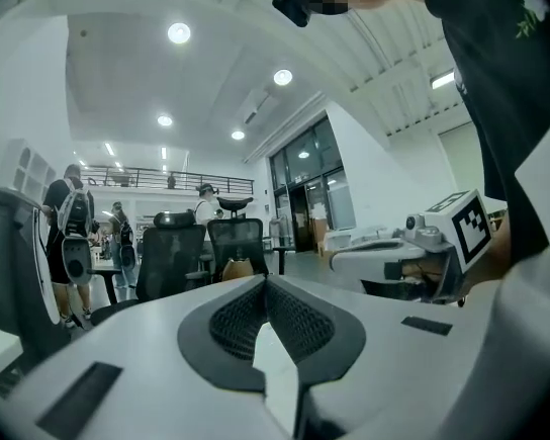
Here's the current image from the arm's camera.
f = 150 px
What is the direct line distance between the surface at [296, 125] and the surface at [340, 122]?
(1) 1.00 meters
(2) 1.80 meters
-> (2)
is the surface at [296, 125] nearer to camera compared to the surface at [352, 163]
(1) Yes
(2) No
-> (2)
Tell me the distance from the camera to the surface at [347, 108].
(1) 3.45 meters
(2) 1.71 meters
-> (2)
What's the distance to the surface at [340, 122] from the camera position?
(1) 1.94 meters
(2) 14.31 meters
(3) 3.77 meters
(4) 7.35 meters
-> (3)
Check which of the surface at [323, 106] and the surface at [210, 245] is farther from the camera.
(1) the surface at [323, 106]
(2) the surface at [210, 245]
-> (1)
What depth does the camera see the surface at [372, 96] at?
(1) 11.29 meters
(2) 1.65 meters
(3) 3.13 meters
(4) 5.95 meters
-> (2)
